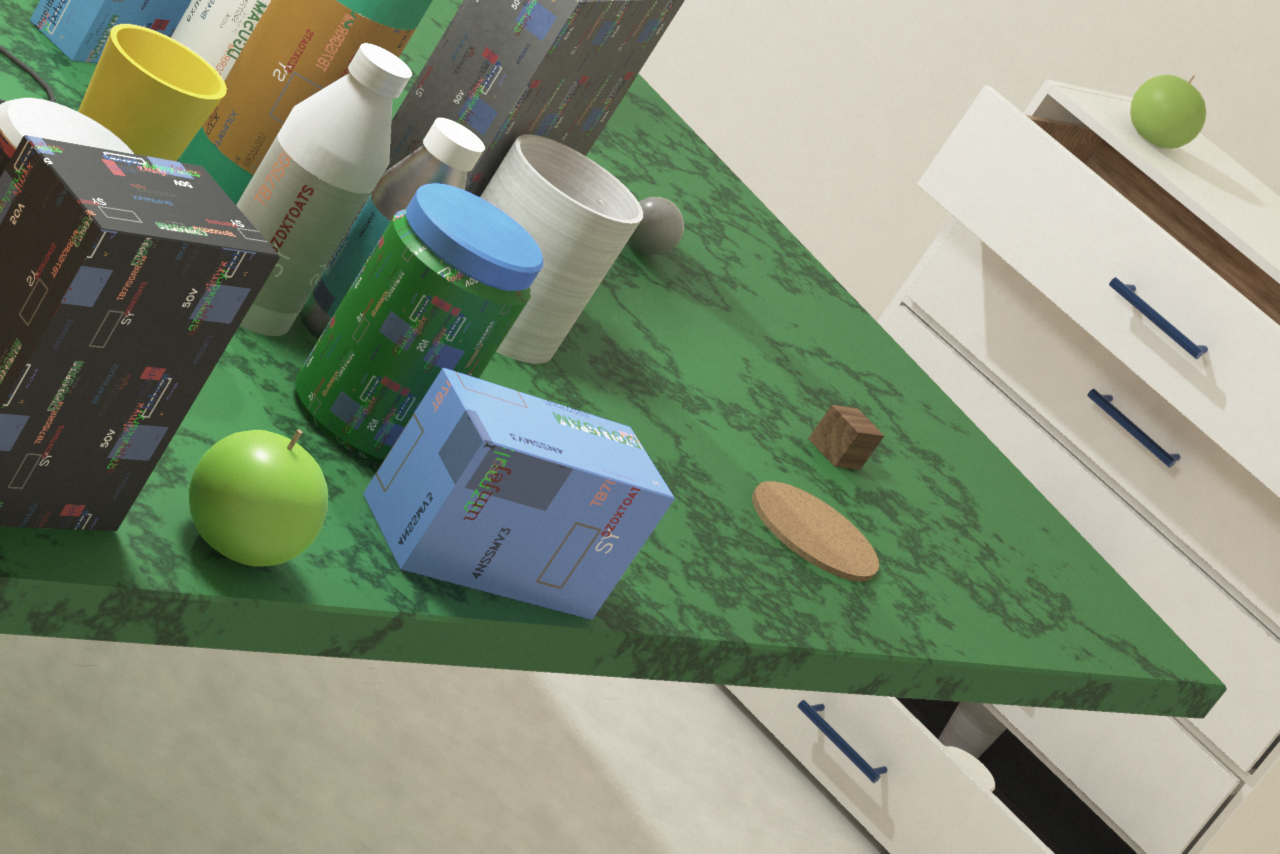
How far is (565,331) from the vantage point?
1664 mm

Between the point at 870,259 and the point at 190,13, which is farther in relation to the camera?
the point at 870,259

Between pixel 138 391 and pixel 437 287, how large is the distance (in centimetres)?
23.8

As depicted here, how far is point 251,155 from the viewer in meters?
1.547

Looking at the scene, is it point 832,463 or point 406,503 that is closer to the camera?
point 406,503

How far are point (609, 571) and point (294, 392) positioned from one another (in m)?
0.191

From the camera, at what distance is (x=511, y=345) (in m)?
1.644

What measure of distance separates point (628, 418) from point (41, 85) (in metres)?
0.389

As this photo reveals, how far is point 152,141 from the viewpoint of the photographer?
145.4 centimetres

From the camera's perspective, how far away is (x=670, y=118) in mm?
2236

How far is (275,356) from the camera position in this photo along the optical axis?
1475 millimetres

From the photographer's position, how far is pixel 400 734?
8.674 ft

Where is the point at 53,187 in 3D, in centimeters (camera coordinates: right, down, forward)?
(-23.5, -9.6, 112.8)

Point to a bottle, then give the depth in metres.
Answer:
(320, 181), 1.447 metres

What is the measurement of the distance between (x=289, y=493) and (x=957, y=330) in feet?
6.274

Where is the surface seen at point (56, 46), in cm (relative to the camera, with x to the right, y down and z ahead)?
(-34.3, -22.3, 165.6)

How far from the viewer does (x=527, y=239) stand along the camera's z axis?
4.707ft

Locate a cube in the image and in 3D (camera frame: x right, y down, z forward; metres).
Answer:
[846, 437], at (0.131, 0.007, 1.792)

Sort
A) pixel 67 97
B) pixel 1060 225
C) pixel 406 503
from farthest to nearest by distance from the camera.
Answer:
pixel 1060 225 > pixel 67 97 > pixel 406 503
